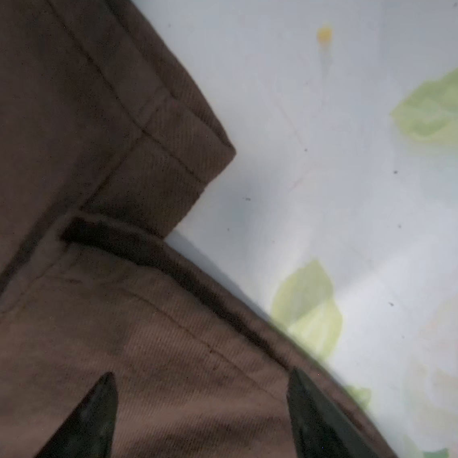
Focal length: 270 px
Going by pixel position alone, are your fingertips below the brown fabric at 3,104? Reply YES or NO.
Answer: YES.
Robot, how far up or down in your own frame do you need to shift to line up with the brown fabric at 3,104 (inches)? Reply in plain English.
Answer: Around 3 in up, I think.
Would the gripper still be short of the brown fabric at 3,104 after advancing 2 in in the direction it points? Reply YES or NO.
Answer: NO
